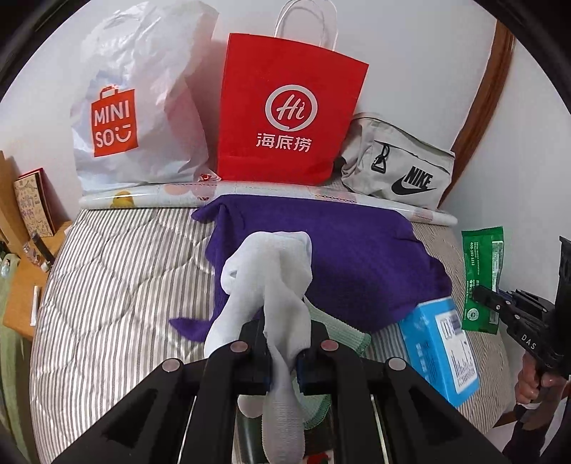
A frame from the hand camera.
From this vantage point, how far off is the white sock at [271, 271], in m?
The camera is 0.101 meters from the white sock at [271, 271].
Estimate, in the real 3D scene, the distance from the white sock at [271, 271] to the spot at pixel [281, 145]. Give it in m.
Approximately 0.319 meters.
The white Miniso bag at [136, 107] or the purple cloth at [357, 257], farther from camera?
The purple cloth is the more distant one.
In this image, which is closer: the paper roll at [250, 191] or the grey Nike pouch at [400, 164]?
The paper roll is closer to the camera.
Camera distance of the red paper bag at [286, 114], in m?
Maybe 0.311 meters.
Could you check which is nearer to the camera, the spot at pixel [333, 155] or the pale green-hemmed cloth at [343, 332]?
The pale green-hemmed cloth at [343, 332], it seems.
